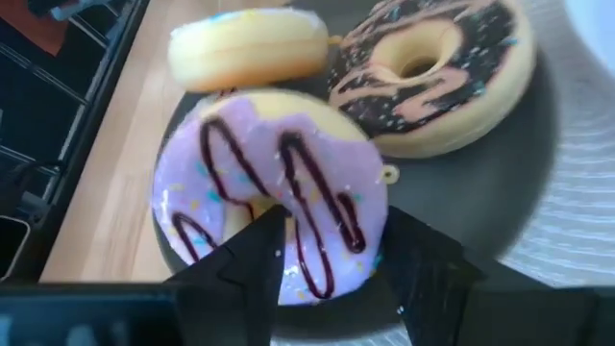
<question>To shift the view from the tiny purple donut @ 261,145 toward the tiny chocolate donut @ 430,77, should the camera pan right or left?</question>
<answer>right</answer>
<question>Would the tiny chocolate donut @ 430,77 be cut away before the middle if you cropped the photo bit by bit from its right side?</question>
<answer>yes</answer>
